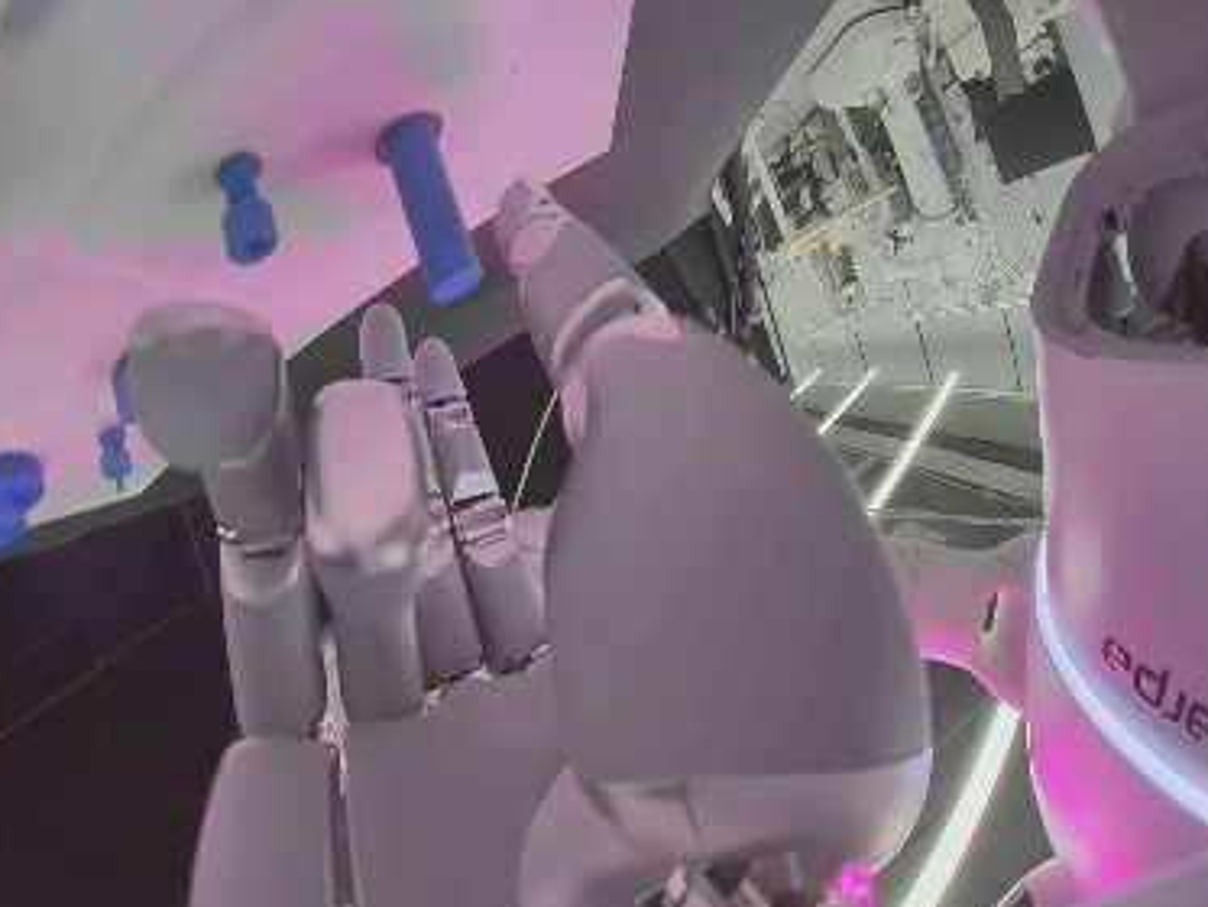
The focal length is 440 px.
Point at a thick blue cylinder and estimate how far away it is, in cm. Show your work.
Location: (445, 251)
Edge pixels: (403, 116), (455, 297)
Size in pixels = √((455 − 403)² + (297 − 116)²) = 188 px
Actual size ≈ 4.7 cm
Distance = focal length × actual size ÷ size in pixels = 440 × 4.7 ÷ 188 = 11.0 cm
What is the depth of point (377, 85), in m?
0.097
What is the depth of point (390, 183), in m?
0.140
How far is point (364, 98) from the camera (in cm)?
9.8
